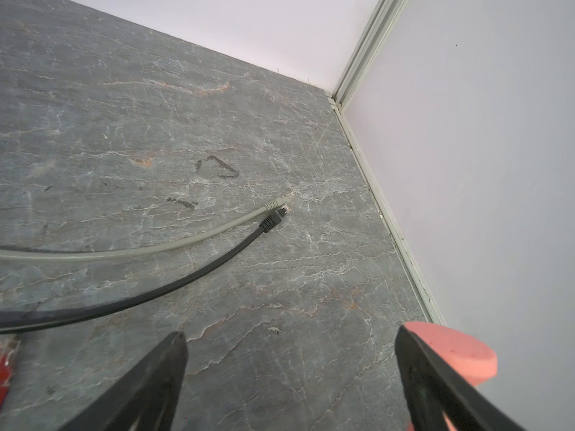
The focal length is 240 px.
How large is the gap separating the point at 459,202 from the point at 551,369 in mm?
187

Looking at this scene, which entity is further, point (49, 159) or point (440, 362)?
point (49, 159)

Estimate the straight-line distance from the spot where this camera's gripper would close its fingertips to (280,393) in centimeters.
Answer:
11.9

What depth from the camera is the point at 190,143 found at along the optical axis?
0.969ft

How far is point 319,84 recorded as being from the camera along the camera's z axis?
1.879 feet

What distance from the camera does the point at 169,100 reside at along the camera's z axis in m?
0.325

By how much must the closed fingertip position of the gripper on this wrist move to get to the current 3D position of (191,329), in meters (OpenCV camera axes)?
(-0.073, 0.034, 0.092)

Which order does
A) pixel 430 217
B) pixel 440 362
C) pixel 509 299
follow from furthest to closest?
pixel 430 217 > pixel 509 299 > pixel 440 362

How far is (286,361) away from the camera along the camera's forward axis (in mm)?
200

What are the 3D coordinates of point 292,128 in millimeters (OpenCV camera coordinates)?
(9, -136, 400)

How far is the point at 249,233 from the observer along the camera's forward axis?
0.255m

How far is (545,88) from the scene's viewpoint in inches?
10.01

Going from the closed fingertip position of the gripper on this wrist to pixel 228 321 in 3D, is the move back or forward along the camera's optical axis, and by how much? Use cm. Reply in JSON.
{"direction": "forward", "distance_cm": 10.4}

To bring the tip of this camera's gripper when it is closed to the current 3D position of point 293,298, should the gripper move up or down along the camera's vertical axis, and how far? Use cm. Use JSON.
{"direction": "down", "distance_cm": 2.6}

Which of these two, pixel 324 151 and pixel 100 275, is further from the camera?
pixel 324 151

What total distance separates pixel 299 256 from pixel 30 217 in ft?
0.743

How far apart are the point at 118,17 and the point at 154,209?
373 mm

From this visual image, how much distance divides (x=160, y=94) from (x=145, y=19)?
209mm

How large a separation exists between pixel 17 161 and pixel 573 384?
1.760 ft

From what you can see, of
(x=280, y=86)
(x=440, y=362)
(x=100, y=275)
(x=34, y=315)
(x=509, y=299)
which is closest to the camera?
(x=440, y=362)

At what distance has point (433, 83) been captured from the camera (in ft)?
1.244

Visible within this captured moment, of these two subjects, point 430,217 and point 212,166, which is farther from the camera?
point 430,217

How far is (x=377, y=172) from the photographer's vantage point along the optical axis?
476 mm

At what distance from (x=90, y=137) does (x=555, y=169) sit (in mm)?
478

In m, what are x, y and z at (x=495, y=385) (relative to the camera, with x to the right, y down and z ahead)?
(0.241, 0.185, 0.283)

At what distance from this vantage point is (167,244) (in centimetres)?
21.1

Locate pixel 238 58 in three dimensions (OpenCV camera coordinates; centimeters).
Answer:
(-10.1, -30.6, 49.4)
